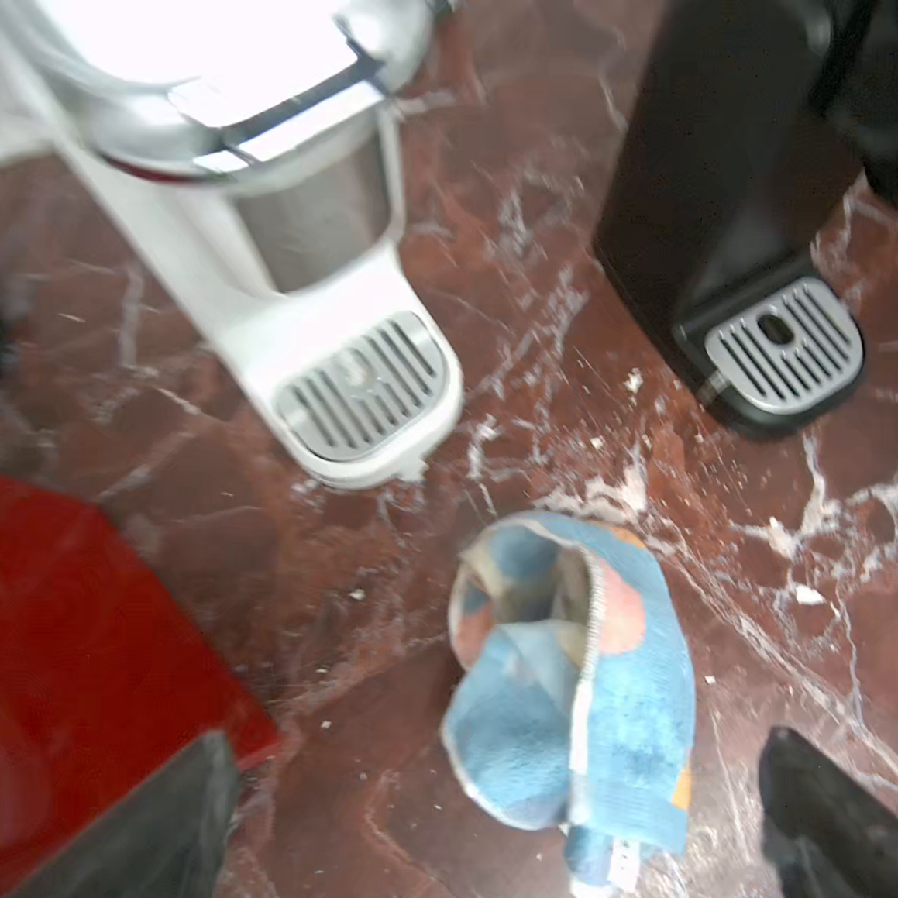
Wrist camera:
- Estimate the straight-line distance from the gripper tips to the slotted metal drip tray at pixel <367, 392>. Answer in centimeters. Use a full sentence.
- The slotted metal drip tray at pixel <367, 392> lies roughly 25.1 cm from the fingertips.
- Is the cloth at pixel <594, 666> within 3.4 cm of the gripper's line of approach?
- no
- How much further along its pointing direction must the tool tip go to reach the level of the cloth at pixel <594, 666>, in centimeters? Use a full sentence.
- Only counting the approach direction, the cloth at pixel <594, 666> is forward of the fingertip plane by 8.4 cm.
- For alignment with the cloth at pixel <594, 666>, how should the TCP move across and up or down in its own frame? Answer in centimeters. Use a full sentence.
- The in-plane displacement from the gripper axis to the cloth at pixel <594, 666> amounts to 3.8 cm right and 6.9 cm down.
